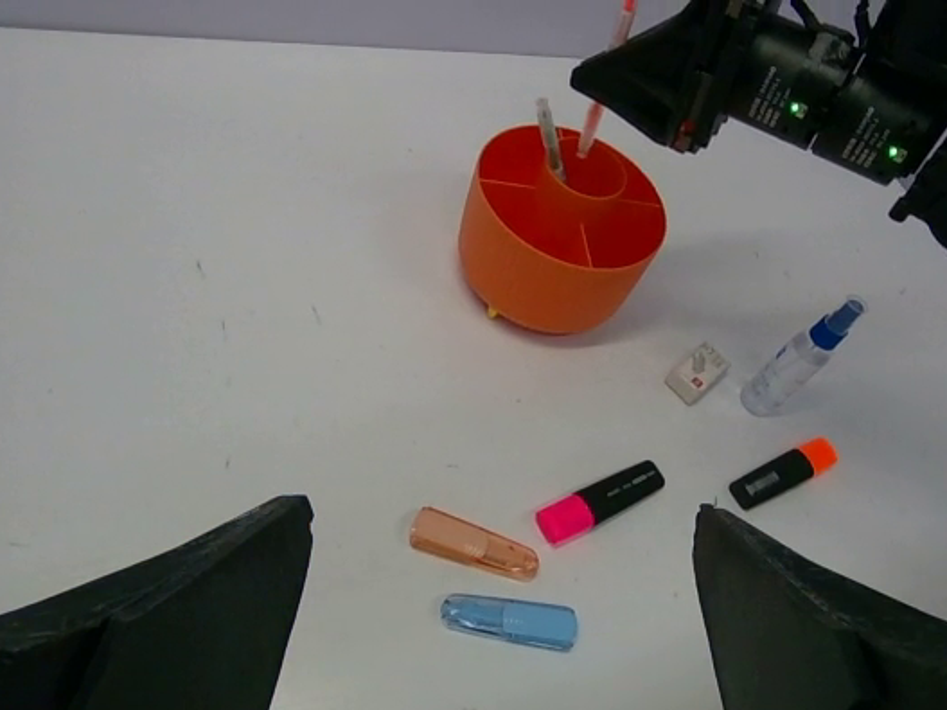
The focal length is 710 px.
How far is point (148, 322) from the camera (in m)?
0.469
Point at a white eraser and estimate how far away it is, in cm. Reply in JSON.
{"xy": [692, 378], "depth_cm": 56.7}
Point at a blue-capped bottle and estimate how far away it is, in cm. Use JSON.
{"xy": [807, 351], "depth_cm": 52.4}
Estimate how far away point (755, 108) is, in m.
0.389
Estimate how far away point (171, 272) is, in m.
0.493
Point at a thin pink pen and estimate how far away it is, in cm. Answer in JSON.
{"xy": [620, 36], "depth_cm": 42.7}
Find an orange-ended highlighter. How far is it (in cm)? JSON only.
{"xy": [816, 457], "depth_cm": 56.6}
